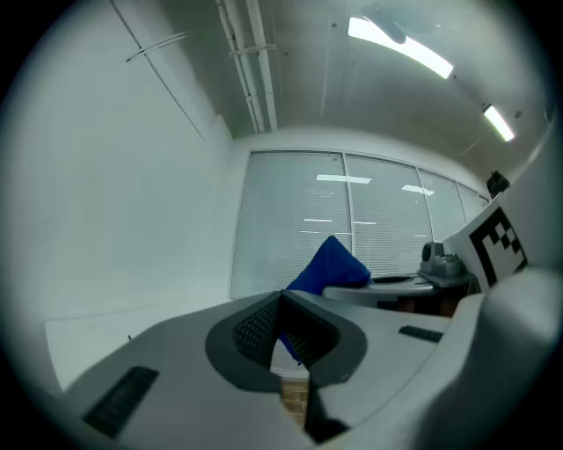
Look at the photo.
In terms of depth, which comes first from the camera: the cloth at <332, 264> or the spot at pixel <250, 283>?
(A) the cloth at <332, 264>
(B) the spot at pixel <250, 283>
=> A
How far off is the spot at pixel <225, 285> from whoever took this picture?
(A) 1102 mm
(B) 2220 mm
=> A
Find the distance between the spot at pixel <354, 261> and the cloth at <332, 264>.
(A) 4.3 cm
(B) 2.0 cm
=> B
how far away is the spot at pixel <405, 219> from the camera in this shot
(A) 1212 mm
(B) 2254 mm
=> A
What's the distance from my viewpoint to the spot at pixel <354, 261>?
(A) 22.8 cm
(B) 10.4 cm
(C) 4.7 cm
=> B
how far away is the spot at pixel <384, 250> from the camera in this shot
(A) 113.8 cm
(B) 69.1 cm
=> A
